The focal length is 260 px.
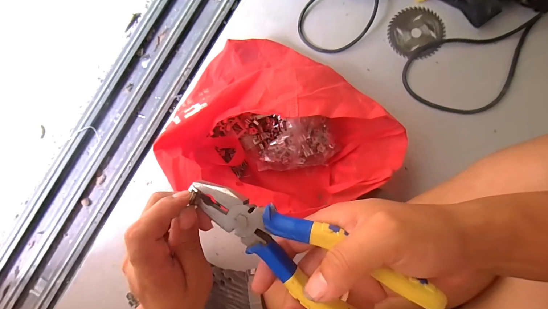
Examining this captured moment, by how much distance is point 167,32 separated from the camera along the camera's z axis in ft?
1.856

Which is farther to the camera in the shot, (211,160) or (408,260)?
(211,160)

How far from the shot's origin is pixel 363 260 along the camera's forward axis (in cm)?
15.5

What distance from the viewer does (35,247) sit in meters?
0.558

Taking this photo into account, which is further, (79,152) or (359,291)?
(79,152)

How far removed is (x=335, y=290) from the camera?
159 millimetres

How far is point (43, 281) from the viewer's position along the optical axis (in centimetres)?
54.6

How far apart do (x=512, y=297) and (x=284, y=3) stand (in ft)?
1.847

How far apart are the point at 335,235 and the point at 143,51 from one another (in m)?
0.575

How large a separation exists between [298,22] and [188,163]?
358mm

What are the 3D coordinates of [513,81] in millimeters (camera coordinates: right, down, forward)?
(422, -128, 462)

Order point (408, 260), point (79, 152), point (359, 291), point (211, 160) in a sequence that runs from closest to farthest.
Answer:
point (408, 260)
point (359, 291)
point (211, 160)
point (79, 152)

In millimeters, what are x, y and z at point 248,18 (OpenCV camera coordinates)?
(-53, -280, 541)

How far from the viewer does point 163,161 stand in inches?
14.42

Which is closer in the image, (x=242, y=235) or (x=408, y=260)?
(x=408, y=260)

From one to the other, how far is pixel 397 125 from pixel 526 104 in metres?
0.266

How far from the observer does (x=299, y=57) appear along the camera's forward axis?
19.69 inches

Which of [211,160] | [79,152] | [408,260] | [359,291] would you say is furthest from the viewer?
[79,152]

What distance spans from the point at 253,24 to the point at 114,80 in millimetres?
318

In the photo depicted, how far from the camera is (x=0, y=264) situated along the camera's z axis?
21.77 inches

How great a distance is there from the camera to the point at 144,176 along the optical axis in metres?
0.533

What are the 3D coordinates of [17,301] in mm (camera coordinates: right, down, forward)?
(-532, 304, 544)

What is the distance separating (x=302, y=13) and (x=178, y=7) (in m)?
0.271
